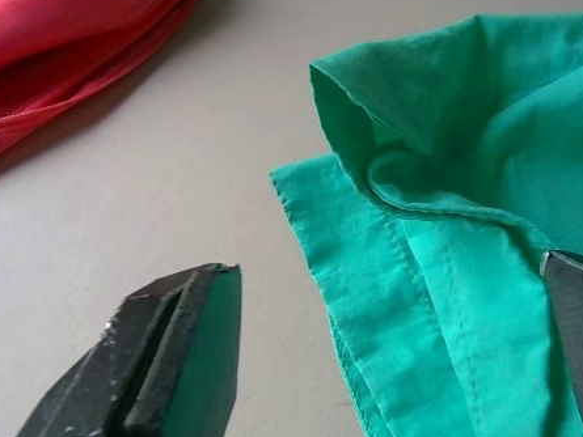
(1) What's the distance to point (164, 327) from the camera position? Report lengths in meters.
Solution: Looks like 0.071 meters.
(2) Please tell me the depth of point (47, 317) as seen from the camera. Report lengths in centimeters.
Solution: I'd estimate 16.6 centimeters.
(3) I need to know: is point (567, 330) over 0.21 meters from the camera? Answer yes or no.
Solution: No.
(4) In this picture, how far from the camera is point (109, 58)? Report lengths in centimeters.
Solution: Approximately 22.9 centimeters.
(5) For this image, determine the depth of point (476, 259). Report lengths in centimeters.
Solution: The depth is 13.0 centimeters.
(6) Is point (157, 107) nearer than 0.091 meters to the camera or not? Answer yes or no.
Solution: No.
